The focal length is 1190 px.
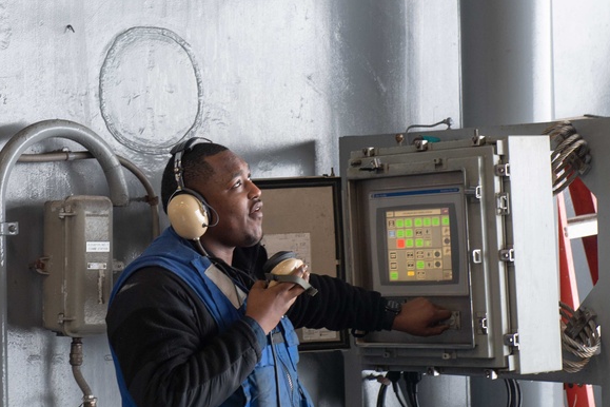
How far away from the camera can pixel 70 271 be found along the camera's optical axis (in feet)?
12.3

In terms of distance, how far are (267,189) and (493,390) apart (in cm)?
121

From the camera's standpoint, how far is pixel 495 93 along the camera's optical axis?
4591 millimetres

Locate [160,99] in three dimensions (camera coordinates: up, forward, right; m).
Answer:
(0.37, 4.21, -0.51)

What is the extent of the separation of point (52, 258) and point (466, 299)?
4.36 feet

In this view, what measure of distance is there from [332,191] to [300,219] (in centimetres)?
16

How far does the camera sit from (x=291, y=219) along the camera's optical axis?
14.4ft

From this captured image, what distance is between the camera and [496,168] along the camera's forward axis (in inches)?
131

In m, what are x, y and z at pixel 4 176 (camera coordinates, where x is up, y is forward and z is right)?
(0.08, 3.65, -0.93)

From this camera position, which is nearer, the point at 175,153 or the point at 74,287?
the point at 175,153

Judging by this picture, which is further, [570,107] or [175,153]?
[570,107]

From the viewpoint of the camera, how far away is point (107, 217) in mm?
3834

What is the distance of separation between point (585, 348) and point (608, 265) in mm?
275

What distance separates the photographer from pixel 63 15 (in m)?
3.97

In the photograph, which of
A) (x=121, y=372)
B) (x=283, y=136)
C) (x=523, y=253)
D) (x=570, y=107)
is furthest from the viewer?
(x=570, y=107)

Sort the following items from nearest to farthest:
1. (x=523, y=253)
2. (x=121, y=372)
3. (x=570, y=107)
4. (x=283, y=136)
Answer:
(x=121, y=372)
(x=523, y=253)
(x=283, y=136)
(x=570, y=107)

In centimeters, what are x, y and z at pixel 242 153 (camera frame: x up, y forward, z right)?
(19, 444, -23)

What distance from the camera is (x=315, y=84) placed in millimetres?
4648

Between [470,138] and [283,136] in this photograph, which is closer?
[470,138]

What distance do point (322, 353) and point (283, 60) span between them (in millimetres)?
1139

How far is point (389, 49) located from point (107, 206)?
1566 millimetres

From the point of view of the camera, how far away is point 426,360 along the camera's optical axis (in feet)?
11.9

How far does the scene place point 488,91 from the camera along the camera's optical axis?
15.1ft
